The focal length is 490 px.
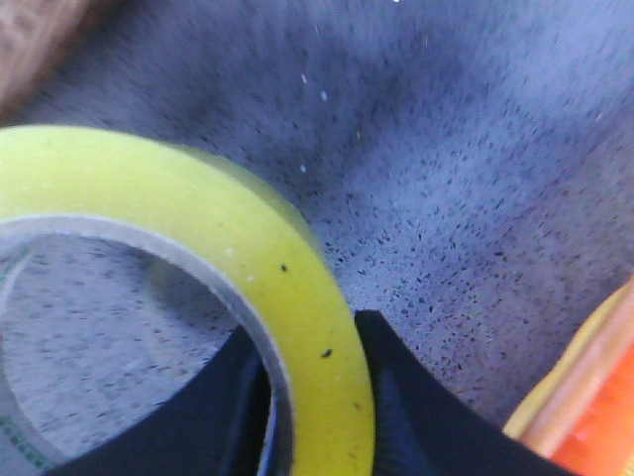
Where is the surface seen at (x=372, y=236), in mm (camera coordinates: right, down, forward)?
(27, 5, 222)

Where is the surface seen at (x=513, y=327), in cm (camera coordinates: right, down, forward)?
(9.0, 4.5, 22.0)

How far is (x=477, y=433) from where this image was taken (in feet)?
0.22

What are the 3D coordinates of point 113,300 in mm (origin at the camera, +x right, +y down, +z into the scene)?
(-89, 33, 218)

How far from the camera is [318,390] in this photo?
0.09 meters

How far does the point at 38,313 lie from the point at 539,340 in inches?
8.76

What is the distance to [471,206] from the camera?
0.22 m

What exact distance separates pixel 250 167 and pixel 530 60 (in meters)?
0.14

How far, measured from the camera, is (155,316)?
8.55 inches

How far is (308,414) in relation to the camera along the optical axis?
0.09 m

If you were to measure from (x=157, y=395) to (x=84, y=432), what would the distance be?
34mm

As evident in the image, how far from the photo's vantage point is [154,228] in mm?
81

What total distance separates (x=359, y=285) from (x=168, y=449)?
0.539 feet

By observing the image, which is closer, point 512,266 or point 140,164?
point 140,164

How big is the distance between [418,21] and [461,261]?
114 mm

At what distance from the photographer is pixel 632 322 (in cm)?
17.1

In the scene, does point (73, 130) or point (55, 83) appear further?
point (55, 83)

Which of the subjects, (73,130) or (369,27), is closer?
(73,130)

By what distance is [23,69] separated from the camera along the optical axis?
0.22 m

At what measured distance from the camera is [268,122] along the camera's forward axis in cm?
22.3

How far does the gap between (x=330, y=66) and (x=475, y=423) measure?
186 mm
